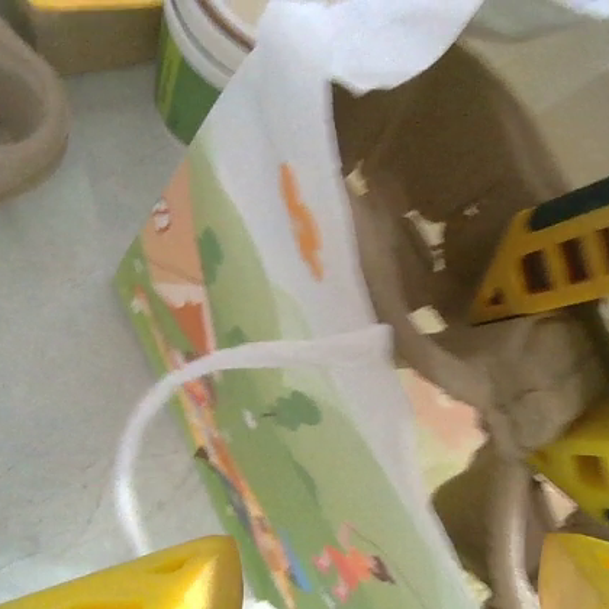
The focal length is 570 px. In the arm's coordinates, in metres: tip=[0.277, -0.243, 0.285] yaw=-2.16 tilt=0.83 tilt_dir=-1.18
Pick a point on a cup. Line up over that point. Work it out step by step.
Cup: pixel (193, 80)
Spot straight below the gripper: (138, 497)
Gap right in the picture ≈ -0.004 m
Gap up in the picture ≈ 0.200 m
Picture right, in the arm's axes = (cos(yaw), sin(yaw)) = (cos(-2.16), sin(-2.16)) = (-0.556, -0.831)
Picture up, in the arm's axes = (-sin(yaw), cos(yaw)) = (0.831, -0.556)
Move = gap right · picture right + gap up · picture up = -0.004 · (-0.556, -0.831) + 0.200 · (0.831, -0.556) = (0.168, -0.108) m
Goal = tip + move = (0.277, -0.243) + (0.168, -0.108) = (0.445, -0.351) m
Length of the move = √(0.168² + (-0.108)²) = 0.200 m
Lined up before moving (within 0.02 m)? 0.200 ≥ 0.02, so no
